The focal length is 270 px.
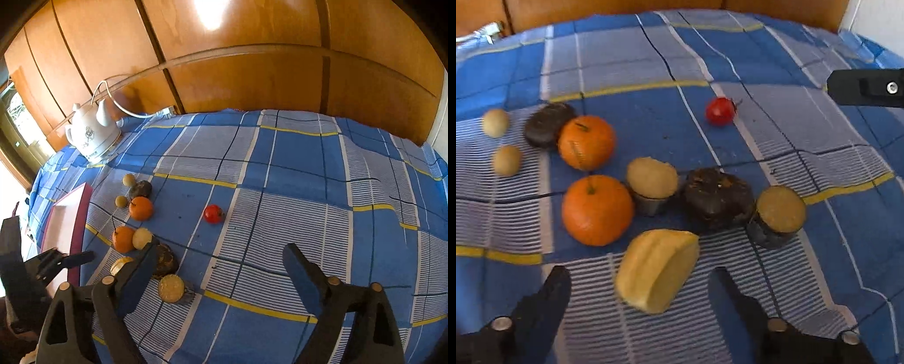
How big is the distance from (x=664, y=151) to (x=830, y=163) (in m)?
0.159

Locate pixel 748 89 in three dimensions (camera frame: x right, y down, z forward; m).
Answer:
(0.077, -0.102, 0.277)

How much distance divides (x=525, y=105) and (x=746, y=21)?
382 mm

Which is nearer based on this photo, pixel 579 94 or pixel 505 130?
pixel 505 130

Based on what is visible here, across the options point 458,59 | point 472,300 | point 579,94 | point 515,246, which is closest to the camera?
point 472,300

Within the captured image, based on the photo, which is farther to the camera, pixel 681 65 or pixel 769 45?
pixel 769 45

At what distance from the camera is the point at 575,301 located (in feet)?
0.430

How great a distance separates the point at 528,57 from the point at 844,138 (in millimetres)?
384

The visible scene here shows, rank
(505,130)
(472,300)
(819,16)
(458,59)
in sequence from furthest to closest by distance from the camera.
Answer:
(819,16), (458,59), (505,130), (472,300)

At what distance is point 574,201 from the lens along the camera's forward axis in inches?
5.37

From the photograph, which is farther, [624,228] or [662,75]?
[662,75]

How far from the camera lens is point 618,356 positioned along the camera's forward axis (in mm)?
117

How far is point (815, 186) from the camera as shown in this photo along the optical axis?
20.7cm

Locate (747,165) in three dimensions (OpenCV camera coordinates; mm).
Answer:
(55, -13, 213)

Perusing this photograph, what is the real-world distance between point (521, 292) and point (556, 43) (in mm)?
309

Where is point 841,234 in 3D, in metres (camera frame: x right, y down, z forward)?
(0.131, 0.039, 0.184)

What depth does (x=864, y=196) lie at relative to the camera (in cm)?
21.5

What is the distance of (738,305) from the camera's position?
0.085 metres

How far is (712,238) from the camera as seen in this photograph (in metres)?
0.171

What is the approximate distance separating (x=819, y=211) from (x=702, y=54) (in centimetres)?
22.5

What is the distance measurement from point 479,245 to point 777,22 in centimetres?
58.8

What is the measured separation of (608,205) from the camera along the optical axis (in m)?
0.139

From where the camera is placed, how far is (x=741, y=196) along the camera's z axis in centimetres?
15.9
